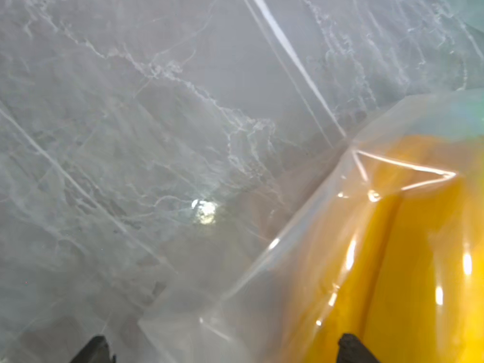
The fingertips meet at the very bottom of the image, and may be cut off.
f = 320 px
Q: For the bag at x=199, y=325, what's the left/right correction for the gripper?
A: Left by 0.011 m.
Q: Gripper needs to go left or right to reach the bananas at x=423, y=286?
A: Right.
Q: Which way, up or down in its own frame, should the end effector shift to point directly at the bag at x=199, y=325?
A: Down.
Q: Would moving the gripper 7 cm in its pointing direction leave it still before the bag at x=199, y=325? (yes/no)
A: No.
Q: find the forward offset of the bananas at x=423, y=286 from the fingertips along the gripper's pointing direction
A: About 0.020 m.
